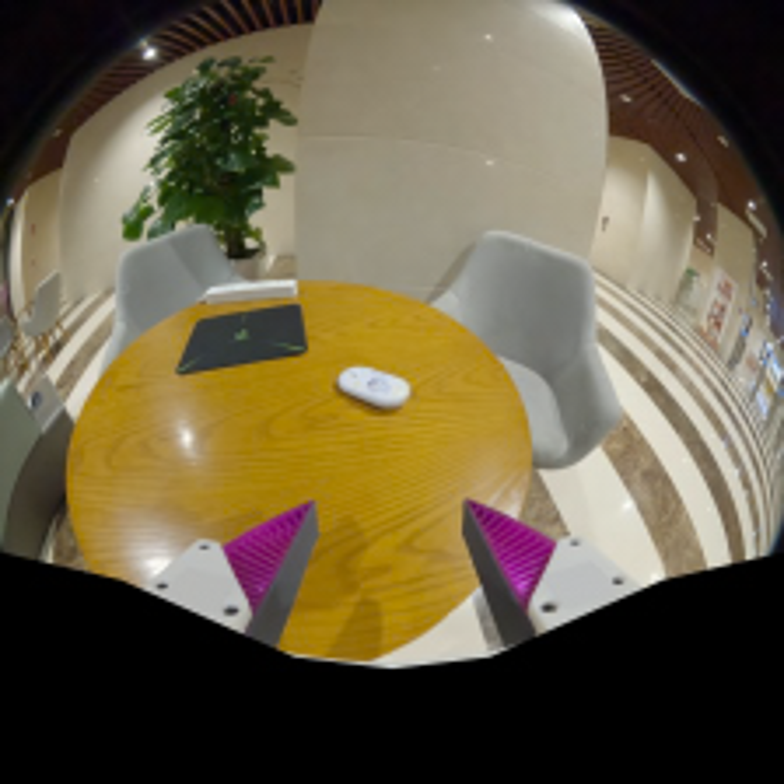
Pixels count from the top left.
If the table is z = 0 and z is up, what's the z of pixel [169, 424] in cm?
0.0 centimetres
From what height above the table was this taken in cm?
29.5 centimetres
